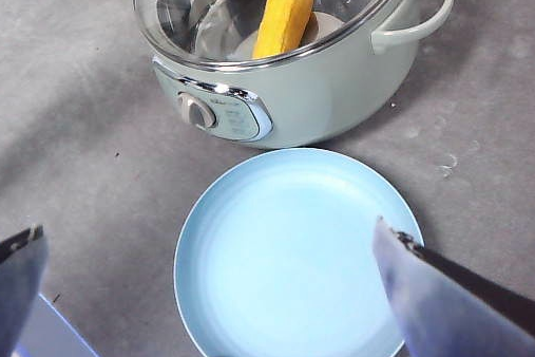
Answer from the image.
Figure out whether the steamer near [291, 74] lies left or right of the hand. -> right
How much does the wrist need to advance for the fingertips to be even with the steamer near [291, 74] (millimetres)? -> 228
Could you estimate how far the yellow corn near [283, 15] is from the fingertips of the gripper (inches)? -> 13.0
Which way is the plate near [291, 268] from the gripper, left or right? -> right
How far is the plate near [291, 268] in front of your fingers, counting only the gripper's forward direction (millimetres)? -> 211
